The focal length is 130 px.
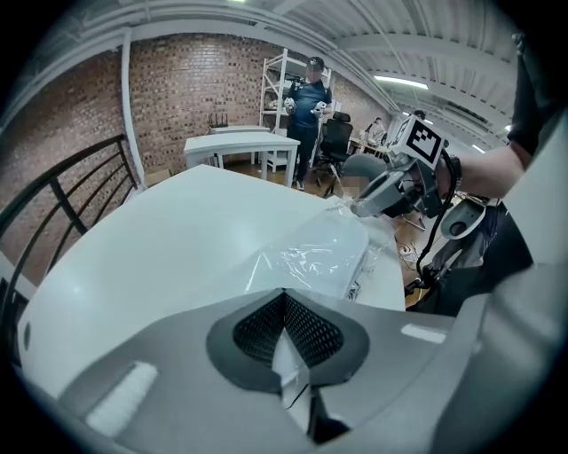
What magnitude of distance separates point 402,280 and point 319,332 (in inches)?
7.54

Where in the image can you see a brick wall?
[178,98]

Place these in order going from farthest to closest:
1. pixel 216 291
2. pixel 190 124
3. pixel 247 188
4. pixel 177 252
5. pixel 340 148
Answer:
pixel 340 148 > pixel 190 124 > pixel 247 188 > pixel 177 252 > pixel 216 291

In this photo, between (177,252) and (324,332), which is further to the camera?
(177,252)

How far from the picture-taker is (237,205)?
0.256 m

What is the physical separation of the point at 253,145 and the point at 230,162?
192.7 centimetres

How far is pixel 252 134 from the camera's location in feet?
3.463

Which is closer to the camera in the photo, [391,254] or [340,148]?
[391,254]

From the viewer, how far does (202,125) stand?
161.9 centimetres

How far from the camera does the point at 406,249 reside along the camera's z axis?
1208 mm

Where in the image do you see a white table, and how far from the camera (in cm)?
[226,146], 69.9 cm

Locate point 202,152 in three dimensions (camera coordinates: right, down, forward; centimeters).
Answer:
(-46.0, -40.9, 64.7)

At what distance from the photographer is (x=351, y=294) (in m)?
0.145

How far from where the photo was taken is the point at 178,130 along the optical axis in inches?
57.16

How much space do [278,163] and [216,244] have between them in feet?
7.627

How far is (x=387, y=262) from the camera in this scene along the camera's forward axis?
7.30 inches

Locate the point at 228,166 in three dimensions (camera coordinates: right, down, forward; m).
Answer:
(-1.020, -1.066, 2.282)

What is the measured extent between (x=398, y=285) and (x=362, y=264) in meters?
0.069

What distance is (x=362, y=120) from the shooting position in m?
3.347
